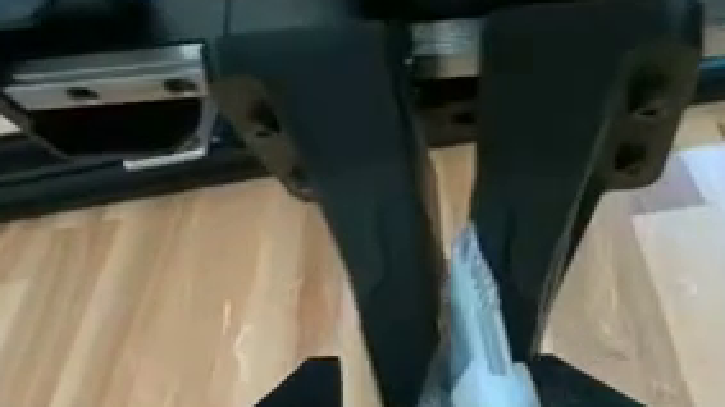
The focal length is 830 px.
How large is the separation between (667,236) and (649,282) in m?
0.03

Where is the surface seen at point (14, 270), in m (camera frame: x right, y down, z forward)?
(-0.193, 0.037, 0.451)

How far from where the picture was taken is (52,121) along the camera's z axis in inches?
6.61

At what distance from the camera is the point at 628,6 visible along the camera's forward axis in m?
0.12

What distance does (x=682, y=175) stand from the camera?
388 millimetres

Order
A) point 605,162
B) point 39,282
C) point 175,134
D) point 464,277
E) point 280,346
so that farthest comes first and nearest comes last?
point 39,282 → point 280,346 → point 175,134 → point 605,162 → point 464,277

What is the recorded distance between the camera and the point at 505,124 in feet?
0.41

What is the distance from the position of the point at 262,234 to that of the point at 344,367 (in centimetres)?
10.9

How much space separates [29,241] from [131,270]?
0.08m

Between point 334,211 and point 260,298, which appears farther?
point 260,298

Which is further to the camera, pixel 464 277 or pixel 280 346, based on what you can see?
pixel 280 346

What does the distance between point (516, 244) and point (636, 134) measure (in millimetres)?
32

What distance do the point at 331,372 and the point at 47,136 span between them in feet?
0.33

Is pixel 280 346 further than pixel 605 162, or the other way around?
pixel 280 346

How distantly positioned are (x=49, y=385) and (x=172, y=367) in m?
0.06

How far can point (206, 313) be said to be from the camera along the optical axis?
0.39 m

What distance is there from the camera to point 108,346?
1.257 feet

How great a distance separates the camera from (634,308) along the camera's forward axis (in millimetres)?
332

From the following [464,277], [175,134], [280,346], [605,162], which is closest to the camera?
[464,277]

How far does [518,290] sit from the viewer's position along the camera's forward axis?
123 millimetres

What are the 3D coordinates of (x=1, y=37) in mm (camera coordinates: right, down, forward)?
(-63, -29, 143)

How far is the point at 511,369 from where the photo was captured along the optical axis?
10.8cm

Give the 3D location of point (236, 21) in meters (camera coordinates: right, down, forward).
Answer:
(-0.020, -0.029, 0.134)
